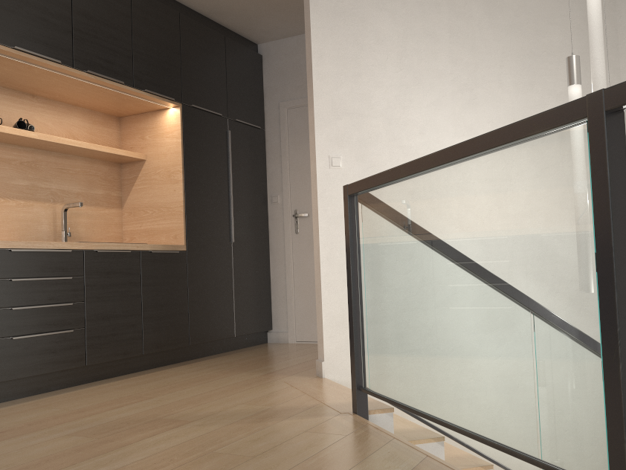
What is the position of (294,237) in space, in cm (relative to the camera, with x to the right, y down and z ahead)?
(-17, 2, 577)

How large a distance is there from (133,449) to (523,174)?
65.5 inches

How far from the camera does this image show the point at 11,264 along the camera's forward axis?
3.45m

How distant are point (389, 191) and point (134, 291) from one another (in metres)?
2.34

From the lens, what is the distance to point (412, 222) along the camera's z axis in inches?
93.5

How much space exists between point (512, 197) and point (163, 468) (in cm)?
139

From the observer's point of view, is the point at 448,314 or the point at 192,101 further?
the point at 192,101

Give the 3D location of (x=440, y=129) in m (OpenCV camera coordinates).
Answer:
(0.80, -0.66, 4.18)

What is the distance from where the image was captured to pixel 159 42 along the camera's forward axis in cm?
467

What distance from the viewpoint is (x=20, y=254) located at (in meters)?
3.51

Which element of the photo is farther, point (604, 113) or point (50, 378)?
point (50, 378)

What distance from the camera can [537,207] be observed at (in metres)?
1.71

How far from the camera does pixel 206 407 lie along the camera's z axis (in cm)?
312

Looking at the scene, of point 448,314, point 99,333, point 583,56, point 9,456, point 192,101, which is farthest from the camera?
point 192,101

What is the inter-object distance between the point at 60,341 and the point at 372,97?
233 cm

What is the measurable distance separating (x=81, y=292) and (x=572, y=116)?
3.11 m

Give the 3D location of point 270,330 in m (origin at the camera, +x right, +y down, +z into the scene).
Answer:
(-0.37, 0.85, 5.85)

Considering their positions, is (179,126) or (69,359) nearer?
(69,359)

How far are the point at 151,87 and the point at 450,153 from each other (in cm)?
303

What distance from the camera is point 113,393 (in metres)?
3.58

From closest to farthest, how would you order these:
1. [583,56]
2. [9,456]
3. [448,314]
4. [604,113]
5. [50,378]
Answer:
[604,113]
[448,314]
[9,456]
[50,378]
[583,56]

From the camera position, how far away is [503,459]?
10.1 feet

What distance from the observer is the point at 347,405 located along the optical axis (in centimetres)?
304
